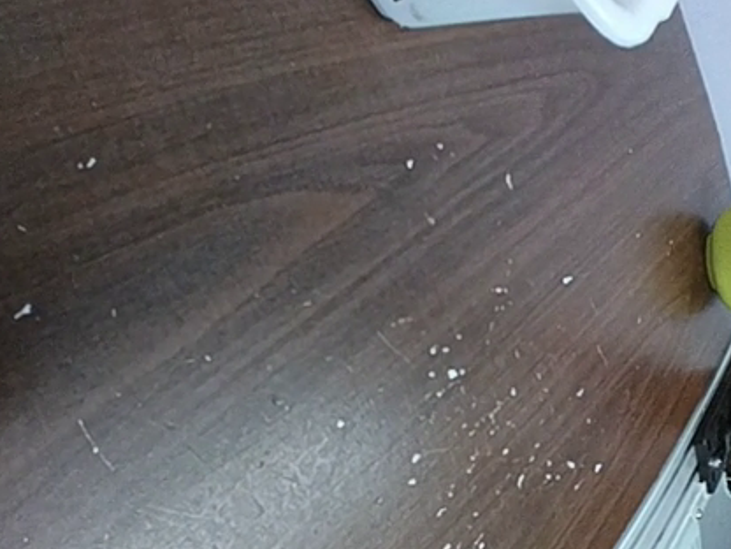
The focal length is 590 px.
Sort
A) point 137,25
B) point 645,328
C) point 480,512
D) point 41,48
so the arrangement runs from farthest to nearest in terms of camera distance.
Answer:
point 645,328, point 480,512, point 137,25, point 41,48

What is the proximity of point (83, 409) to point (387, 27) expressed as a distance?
19.3 centimetres

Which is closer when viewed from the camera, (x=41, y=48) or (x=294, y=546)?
(x=41, y=48)

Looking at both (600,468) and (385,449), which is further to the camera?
(600,468)

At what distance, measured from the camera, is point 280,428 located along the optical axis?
7.75 inches

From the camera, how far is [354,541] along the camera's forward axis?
21.1cm

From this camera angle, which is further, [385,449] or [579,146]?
[579,146]

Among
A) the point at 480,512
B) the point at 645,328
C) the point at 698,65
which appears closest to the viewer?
the point at 480,512

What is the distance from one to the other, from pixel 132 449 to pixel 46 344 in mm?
41

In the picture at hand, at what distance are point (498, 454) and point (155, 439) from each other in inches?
6.46

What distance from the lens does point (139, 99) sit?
174 mm

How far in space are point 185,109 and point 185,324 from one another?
7.0 centimetres

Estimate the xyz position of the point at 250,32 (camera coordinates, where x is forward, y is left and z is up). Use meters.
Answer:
(0.201, 0.042, 0.088)

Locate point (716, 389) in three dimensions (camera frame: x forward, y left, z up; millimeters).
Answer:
(466, -319, -104)

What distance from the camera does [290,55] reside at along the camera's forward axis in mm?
211

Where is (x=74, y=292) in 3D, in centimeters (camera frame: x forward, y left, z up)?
(15.8, 8.5, -0.5)

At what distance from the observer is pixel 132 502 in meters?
0.16

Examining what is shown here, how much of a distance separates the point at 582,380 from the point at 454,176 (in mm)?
145

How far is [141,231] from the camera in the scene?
0.17 m

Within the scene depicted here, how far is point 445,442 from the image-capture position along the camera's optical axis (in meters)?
0.25

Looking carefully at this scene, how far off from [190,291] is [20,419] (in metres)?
0.07

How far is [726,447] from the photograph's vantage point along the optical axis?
17.27 inches

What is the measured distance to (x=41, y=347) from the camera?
0.15 meters
